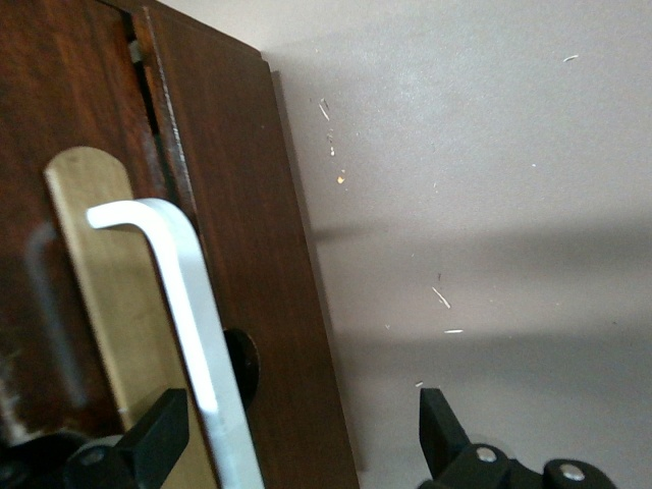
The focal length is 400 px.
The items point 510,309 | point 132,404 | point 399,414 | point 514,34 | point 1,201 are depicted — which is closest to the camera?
point 1,201

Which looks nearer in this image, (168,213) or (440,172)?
(168,213)

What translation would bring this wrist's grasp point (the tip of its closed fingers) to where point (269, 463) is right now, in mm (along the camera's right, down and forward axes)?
(-19, 42, 27)

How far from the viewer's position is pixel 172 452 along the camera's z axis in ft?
0.45

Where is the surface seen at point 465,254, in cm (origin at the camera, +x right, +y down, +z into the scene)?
(8.4, 0.3, 24.4)

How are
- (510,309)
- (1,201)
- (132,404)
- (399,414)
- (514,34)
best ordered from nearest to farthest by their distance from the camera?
(1,201) < (132,404) < (514,34) < (510,309) < (399,414)

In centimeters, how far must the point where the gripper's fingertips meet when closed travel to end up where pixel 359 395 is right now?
14.0

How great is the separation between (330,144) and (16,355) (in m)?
0.20

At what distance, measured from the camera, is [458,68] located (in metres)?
0.22

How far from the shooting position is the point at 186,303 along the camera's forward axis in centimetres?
12.1

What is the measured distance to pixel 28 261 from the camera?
0.11 m

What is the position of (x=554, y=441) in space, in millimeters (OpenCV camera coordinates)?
(144, 123, 249)

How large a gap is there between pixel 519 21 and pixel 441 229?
11.9 centimetres

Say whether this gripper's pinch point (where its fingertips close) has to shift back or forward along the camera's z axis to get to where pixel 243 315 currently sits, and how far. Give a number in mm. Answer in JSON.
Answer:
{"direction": "forward", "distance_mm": 27}

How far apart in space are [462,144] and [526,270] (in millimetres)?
84

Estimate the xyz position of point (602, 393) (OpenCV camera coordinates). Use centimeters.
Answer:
(16.3, 8.6, 23.3)

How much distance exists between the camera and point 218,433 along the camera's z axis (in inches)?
5.03

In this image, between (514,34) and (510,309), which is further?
(510,309)

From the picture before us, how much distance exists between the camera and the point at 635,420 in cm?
23.0

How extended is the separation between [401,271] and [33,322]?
0.20 m

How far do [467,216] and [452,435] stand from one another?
0.15 metres

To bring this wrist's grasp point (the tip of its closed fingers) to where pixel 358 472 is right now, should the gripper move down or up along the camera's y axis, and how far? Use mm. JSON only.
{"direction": "down", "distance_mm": 112}

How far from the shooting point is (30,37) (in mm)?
123

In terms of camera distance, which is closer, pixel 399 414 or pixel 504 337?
pixel 504 337

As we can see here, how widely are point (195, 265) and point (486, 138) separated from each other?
180 mm

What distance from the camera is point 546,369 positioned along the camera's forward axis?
0.793 feet

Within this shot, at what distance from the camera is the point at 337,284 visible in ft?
0.92
